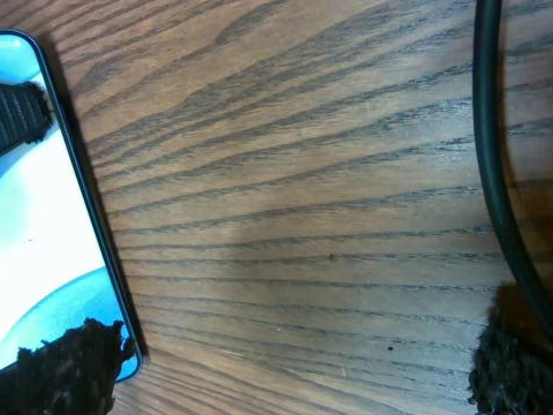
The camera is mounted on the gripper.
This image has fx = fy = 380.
Q: How much lateral travel brings the tool tip in line with the phone seen at (28, 265)? Give it in m.
A: left 0.124m
Q: What's the distance from my viewpoint to the phone seen at (28, 265)? Give it in m.
A: 0.166m
